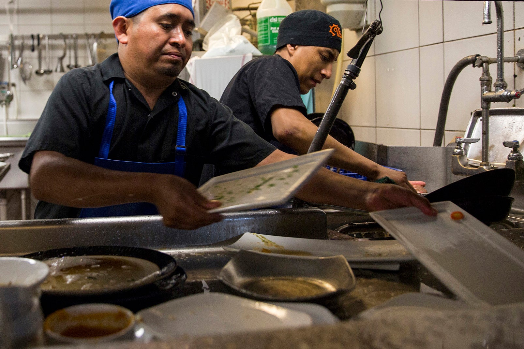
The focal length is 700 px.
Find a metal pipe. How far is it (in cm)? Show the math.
Location: (486, 114)
Opposite edges: (486, 62), (486, 168)
Size in pixels = 168 − 62 = 106 px
Physical size ≈ 28.2 cm
Depth = focal length × physical size ÷ size in pixels = 700 × 28.2 ÷ 106 = 186.2 cm
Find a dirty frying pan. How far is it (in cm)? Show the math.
Location: (121, 291)
Opposite edges: (25, 256), (185, 277)
Size in pixels = √((185 − 25)² + (277 − 256)²) = 161 px
Physical size ≈ 25.9 cm
Depth = focal length × physical size ÷ size in pixels = 700 × 25.9 ÷ 161 = 112.6 cm
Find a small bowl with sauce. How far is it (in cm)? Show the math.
Location: (288, 276)
Opposite edges: (219, 274), (354, 279)
Size in pixels = √((354 − 219)² + (279 − 274)²) = 135 px
Physical size ≈ 23.5 cm
Depth = focal length × physical size ÷ size in pixels = 700 × 23.5 ÷ 135 = 121.9 cm
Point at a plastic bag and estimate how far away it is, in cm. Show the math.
Location: (227, 39)
Opposite edges: (203, 37), (259, 50)
Size in pixels = √((259 − 203)² + (50 − 37)²) = 57 px
Physical size ≈ 25.2 cm
Depth = focal length × physical size ÷ size in pixels = 700 × 25.2 ÷ 57 = 309.5 cm
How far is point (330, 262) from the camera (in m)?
1.229
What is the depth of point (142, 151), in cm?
171.4
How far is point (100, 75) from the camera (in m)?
1.703
